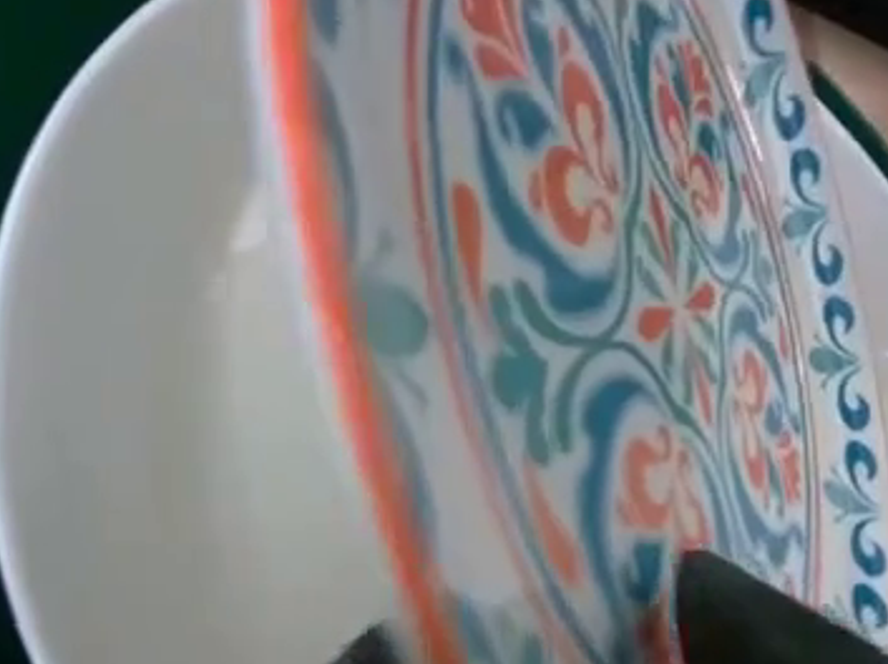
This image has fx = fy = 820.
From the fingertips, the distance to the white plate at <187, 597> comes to 0.06 metres.
